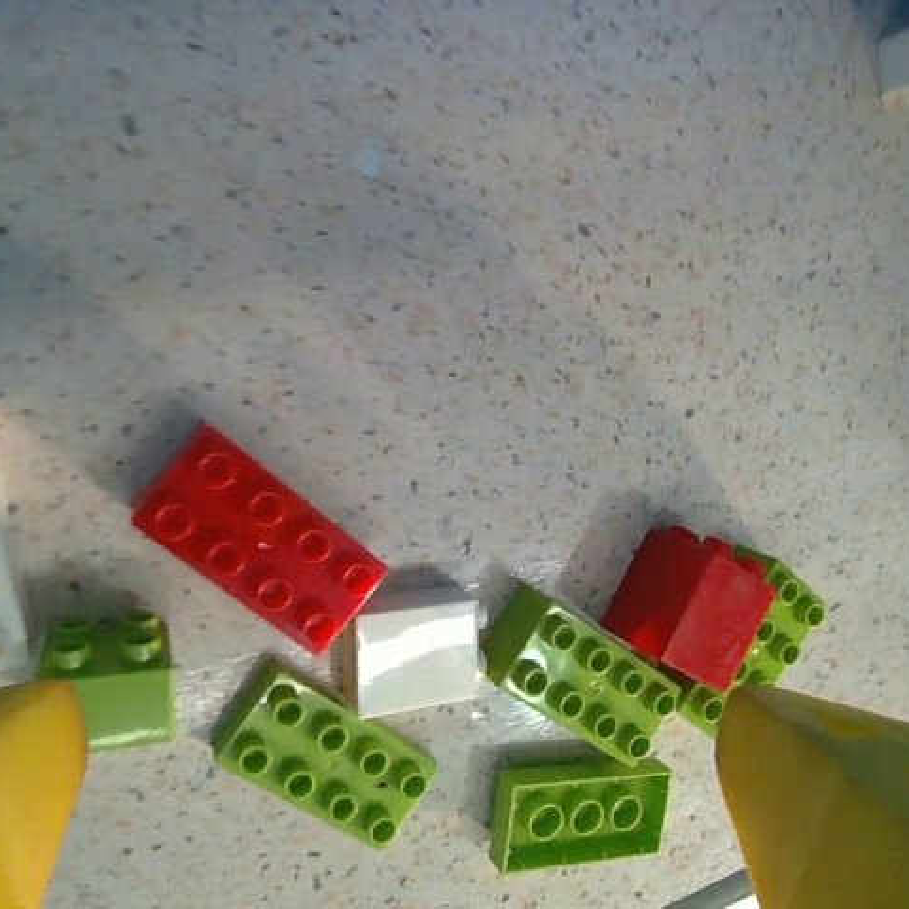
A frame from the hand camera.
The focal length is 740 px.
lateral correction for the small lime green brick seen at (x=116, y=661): Left
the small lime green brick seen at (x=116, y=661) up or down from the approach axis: Down
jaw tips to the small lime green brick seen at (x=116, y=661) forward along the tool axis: 6.5 cm
